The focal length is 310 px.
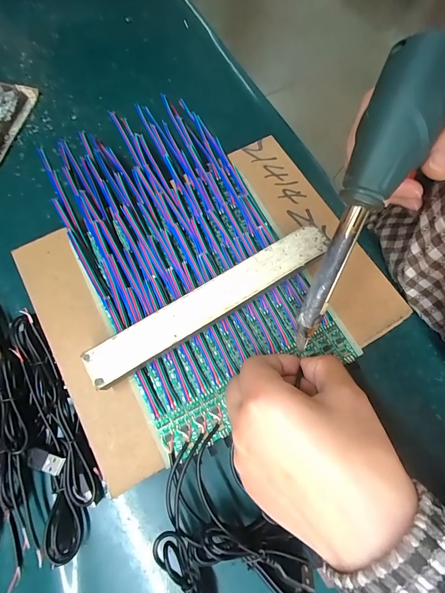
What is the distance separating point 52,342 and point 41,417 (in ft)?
0.198

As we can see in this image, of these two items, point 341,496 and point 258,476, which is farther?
point 258,476

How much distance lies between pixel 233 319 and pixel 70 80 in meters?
0.362

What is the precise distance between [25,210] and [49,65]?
0.662ft

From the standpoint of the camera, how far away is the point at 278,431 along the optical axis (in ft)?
0.481

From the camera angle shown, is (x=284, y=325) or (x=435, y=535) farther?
(x=284, y=325)

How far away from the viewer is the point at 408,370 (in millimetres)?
267

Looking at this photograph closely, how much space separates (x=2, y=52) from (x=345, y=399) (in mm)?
523

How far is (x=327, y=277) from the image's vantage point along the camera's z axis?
19.8 centimetres

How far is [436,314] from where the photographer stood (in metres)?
0.255

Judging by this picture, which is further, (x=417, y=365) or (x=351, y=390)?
(x=417, y=365)

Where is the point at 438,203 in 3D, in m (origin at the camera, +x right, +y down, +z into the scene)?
(0.145, -0.063, 0.207)

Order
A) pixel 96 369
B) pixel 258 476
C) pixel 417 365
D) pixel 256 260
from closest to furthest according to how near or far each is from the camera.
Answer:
pixel 258 476 → pixel 96 369 → pixel 256 260 → pixel 417 365

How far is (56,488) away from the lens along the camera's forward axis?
0.225 meters

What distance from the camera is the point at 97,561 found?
0.715 ft

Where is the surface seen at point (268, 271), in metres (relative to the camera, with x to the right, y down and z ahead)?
(0.035, -0.019, 0.233)

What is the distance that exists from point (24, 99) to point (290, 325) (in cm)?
38.9

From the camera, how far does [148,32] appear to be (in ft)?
1.305

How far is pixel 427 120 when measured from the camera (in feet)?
0.540

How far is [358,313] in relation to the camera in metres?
0.246

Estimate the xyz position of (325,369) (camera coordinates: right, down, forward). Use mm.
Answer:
(64, 45, 190)

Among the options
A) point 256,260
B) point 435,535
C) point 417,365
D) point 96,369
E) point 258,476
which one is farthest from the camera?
point 417,365

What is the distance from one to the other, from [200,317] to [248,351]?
48 millimetres
